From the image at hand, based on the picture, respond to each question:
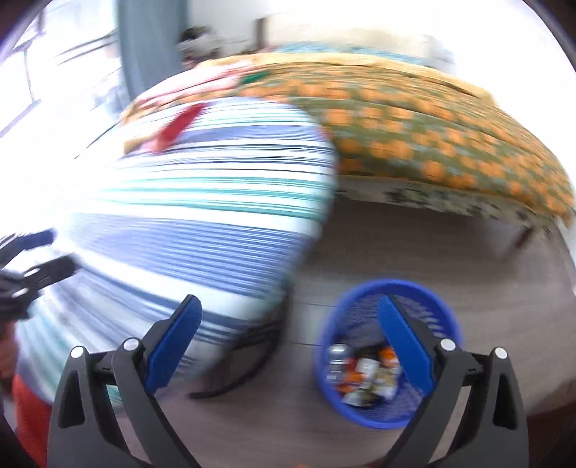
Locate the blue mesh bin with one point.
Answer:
(392, 413)

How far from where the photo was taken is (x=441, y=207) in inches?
22.37

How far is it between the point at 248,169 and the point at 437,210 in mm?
634

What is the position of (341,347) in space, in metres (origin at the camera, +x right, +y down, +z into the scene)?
(0.125, 0.252, 0.457)

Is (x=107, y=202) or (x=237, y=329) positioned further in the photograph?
(x=107, y=202)

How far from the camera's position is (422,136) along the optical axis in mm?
388

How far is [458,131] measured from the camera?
374mm

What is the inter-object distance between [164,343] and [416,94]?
0.69 m

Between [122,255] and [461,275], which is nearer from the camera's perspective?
[122,255]

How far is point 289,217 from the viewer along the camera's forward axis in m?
0.17

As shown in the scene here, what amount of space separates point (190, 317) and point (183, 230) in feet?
0.29

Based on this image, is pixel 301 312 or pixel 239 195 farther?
pixel 301 312

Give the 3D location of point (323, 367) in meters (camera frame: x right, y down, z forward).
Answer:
(0.053, 0.189, 0.283)

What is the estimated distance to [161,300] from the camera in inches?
4.91

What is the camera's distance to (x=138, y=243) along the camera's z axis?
0.16 m

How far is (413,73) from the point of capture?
0.78 m

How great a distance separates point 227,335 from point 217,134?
284mm

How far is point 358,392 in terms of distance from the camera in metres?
0.37
